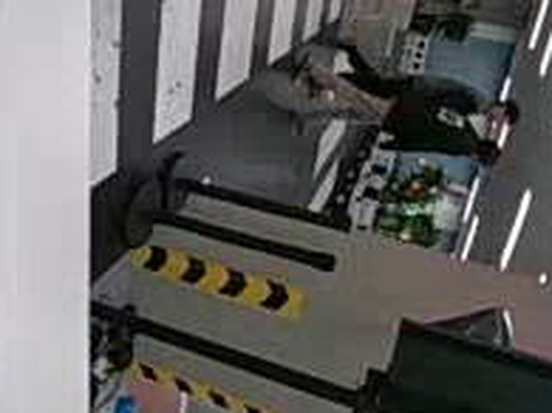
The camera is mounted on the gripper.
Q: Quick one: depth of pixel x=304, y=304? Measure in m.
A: 2.659 m
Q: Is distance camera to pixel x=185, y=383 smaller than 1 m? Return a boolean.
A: false
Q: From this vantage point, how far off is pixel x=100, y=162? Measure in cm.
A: 226.4 cm
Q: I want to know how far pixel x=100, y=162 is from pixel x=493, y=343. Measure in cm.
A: 145.4 cm
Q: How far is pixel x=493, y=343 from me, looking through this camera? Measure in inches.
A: 69.9 in
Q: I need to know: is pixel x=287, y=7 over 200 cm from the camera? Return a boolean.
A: true
